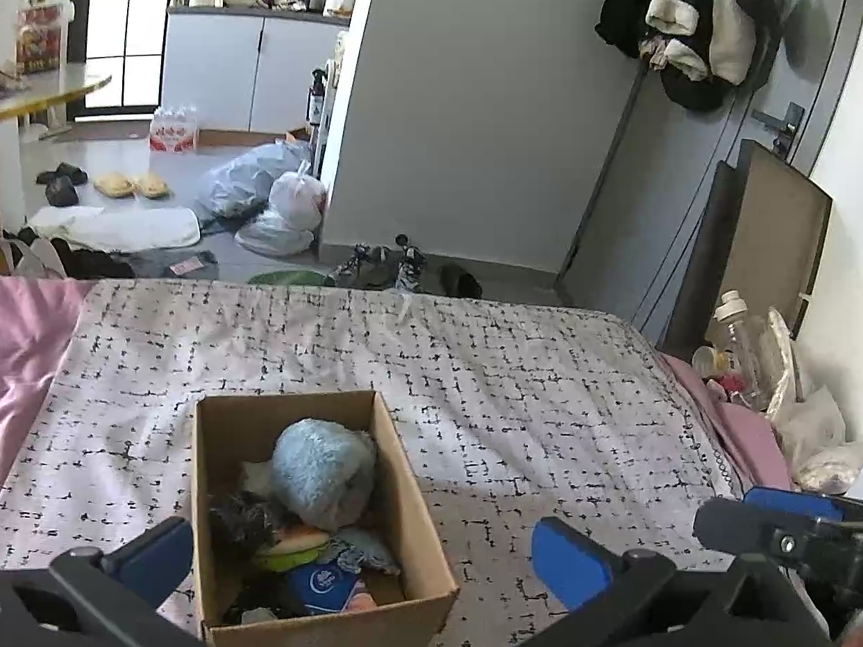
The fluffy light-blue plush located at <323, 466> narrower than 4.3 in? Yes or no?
Yes
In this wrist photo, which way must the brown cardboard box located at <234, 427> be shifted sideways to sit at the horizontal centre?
Right
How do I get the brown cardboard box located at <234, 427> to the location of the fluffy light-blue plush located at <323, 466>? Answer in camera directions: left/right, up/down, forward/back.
3.2 in to the right / 1.0 in down / 2.0 in back
